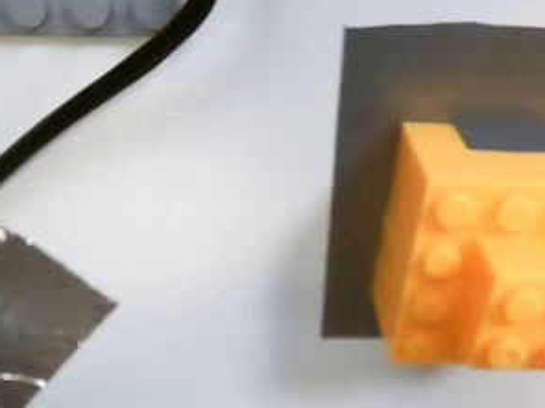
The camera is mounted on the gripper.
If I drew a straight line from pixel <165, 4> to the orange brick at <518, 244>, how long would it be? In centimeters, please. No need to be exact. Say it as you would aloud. five centimetres
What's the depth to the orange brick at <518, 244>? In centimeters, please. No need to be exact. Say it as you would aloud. nine centimetres
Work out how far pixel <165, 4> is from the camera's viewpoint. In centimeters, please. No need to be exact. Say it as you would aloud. nine centimetres
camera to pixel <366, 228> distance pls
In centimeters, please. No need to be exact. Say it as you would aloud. eleven centimetres
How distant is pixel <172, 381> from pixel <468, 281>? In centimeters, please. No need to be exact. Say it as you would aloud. six centimetres
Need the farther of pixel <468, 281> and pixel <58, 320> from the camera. pixel <58, 320>
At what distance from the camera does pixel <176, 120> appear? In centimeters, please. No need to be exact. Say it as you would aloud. ten centimetres
